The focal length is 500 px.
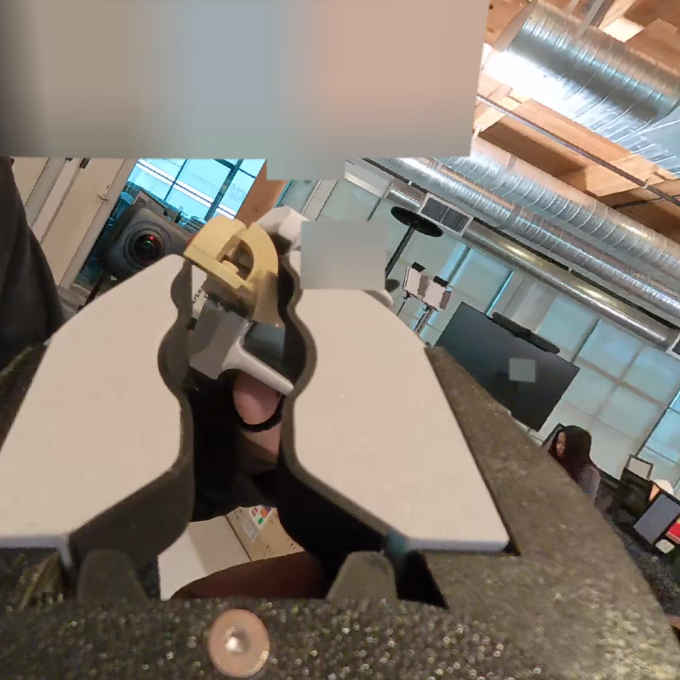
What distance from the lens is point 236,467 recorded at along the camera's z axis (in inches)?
10.81

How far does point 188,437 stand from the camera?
0.074m

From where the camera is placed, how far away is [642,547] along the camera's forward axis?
360.9cm

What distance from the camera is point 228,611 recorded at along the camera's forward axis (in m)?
0.053

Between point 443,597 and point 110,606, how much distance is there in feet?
0.122

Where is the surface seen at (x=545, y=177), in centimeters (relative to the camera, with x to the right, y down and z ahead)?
(177.9, -151.8, 500.2)

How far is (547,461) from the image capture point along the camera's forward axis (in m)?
0.083

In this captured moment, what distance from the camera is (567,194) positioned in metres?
5.016

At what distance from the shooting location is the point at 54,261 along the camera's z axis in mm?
3615

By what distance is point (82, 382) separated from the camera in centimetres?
7.9

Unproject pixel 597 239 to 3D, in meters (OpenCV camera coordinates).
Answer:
(2.269, -0.971, 5.229)

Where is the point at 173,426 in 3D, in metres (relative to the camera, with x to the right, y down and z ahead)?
(-0.026, 0.013, 0.075)

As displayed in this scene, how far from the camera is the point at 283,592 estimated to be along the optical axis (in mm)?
175
